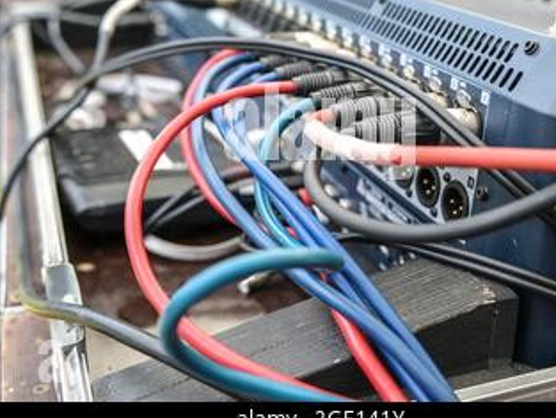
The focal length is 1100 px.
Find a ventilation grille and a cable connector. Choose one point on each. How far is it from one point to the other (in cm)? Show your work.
Ventilation grille: pixel (450, 45), depth ≈ 76.7 cm
Cable connector: pixel (397, 128), depth ≈ 70.8 cm
Gap in the image plane ≈ 7.2 cm
Depth gap = 76.7 - 70.8 = 5.9 cm
Total distance = √(gap in the image plane² + depth gap²) = √(7.2² + 5.9²) = 9.3 cm
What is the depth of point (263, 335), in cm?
69.9
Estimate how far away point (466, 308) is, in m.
0.70
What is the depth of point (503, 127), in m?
0.69
